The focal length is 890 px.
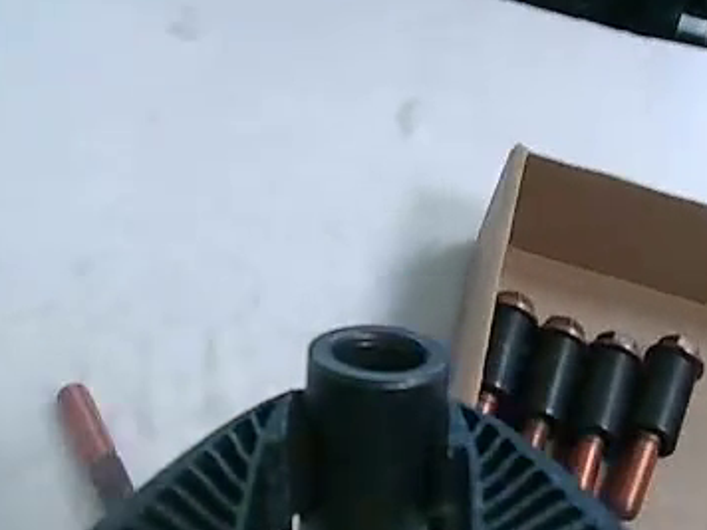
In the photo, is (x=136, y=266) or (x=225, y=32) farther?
(x=225, y=32)

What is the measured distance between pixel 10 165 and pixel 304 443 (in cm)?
25.7

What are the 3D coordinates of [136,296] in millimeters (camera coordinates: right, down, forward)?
(-74, 11, 311)

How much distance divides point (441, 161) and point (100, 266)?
0.489 feet

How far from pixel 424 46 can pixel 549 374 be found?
209mm

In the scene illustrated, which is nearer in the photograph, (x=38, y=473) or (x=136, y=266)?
(x=38, y=473)

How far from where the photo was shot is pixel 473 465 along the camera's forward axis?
4.54 inches

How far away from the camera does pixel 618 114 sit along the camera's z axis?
0.43 metres

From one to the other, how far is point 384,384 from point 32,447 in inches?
7.14

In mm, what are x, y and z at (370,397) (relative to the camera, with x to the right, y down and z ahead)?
(2, 18, 120)

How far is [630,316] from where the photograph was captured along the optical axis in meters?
0.34

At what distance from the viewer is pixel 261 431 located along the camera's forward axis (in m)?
0.12

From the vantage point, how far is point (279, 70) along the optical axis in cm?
40.8

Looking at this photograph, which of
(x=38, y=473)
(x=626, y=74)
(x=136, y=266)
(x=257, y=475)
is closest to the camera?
(x=257, y=475)

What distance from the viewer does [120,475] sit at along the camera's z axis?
0.26m

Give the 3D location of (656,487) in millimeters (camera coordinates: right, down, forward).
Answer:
(99, 73, 287)

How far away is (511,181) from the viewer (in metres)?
0.30

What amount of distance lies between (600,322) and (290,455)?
231mm

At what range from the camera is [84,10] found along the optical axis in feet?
1.37

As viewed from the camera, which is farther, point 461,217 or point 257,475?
point 461,217

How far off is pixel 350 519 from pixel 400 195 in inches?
9.72

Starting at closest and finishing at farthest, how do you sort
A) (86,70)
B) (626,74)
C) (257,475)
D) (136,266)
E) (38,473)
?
(257,475)
(38,473)
(136,266)
(86,70)
(626,74)

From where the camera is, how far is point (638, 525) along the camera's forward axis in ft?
0.91
